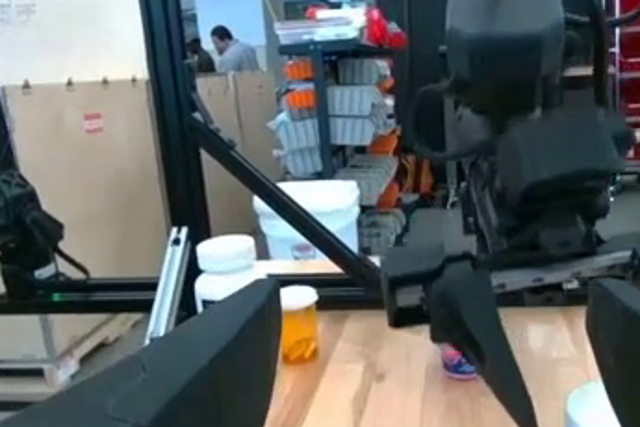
**Question:** Left/right offset of the white bottle @ (227, 253) with respect to the end effector in centimetres? Tell me briefly.
**Answer:** 14.1 centimetres left, more or less.

**Question:** How far ahead along the tool axis is the white bottle @ (227, 253) from the TCP in centimetres? Tell me briefly.
**Answer:** 37.9 centimetres along the approach axis.

